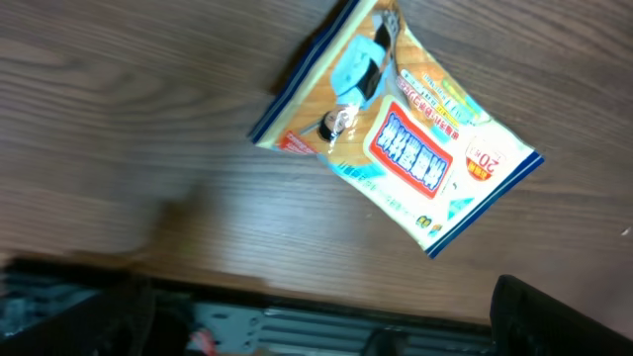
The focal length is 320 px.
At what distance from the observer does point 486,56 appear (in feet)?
0.852

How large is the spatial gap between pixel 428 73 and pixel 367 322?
0.950 ft

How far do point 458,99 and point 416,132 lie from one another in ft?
0.159

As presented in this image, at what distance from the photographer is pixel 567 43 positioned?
260 millimetres

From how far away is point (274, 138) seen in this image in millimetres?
225

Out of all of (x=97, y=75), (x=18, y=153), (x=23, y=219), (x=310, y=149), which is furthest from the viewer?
(x=23, y=219)

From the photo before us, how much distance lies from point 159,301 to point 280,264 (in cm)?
13.3

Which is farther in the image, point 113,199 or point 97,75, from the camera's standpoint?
point 113,199

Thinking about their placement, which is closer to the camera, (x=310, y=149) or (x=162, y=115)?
(x=310, y=149)

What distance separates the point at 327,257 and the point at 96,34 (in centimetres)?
27.7

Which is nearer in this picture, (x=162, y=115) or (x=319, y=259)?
(x=162, y=115)

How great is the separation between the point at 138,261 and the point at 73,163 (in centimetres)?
11.3

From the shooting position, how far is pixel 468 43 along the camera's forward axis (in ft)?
0.833

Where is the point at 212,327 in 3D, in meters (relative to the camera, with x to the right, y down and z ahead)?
(-0.116, 0.164, 0.352)

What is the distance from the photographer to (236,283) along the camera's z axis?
1.137 feet

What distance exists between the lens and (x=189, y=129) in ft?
0.876

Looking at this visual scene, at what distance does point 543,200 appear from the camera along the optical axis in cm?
33.0

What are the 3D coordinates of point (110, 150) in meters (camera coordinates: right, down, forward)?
(-0.176, -0.024, 0.270)

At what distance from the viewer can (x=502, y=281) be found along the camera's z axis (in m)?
0.088

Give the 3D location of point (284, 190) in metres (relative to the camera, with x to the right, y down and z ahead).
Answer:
(-0.031, 0.011, 0.301)

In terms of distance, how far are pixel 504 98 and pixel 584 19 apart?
0.079m

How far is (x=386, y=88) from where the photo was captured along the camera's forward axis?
0.229 m

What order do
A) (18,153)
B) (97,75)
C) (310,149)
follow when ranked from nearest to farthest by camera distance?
1. (310,149)
2. (97,75)
3. (18,153)
